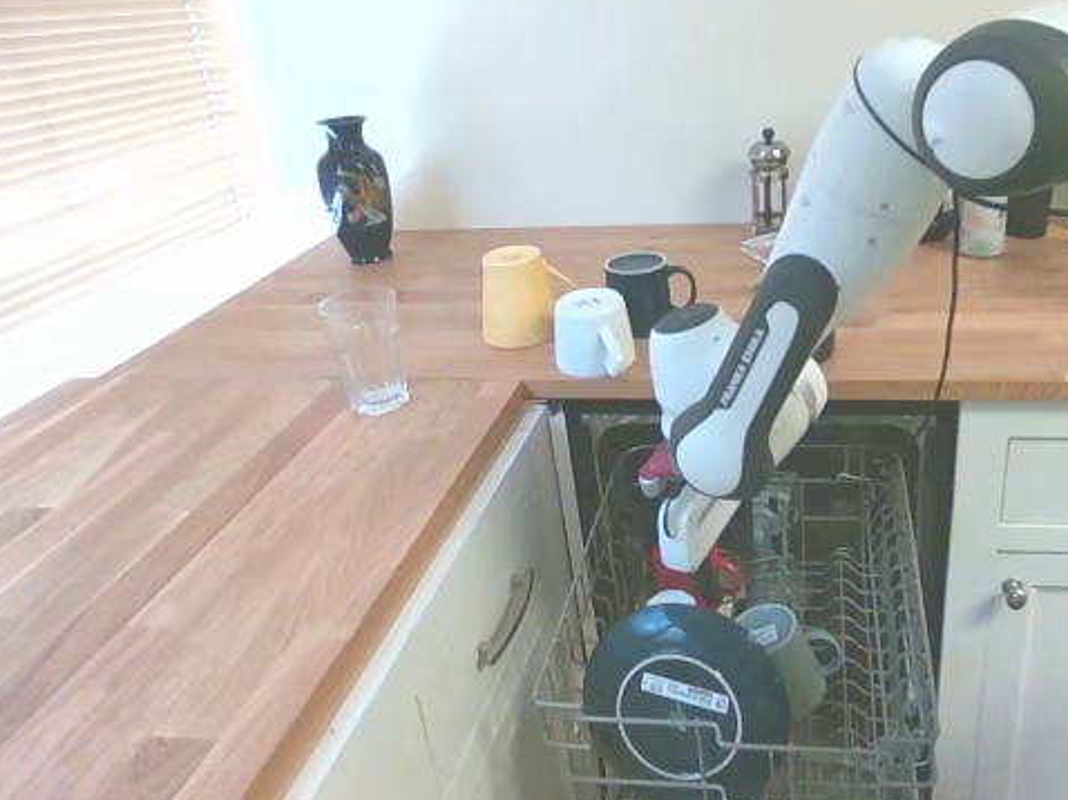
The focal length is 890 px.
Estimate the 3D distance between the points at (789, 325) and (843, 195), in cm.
10.9
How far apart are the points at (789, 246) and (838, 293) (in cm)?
5.4
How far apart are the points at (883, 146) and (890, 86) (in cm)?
4.2
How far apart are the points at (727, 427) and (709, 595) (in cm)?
31.7
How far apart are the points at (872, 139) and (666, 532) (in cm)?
45.2
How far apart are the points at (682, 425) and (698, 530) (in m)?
0.175
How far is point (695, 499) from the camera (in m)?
0.910
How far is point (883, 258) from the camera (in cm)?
68.9
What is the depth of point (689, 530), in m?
0.899
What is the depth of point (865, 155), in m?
0.645
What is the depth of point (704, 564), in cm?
95.6
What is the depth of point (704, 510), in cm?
93.3
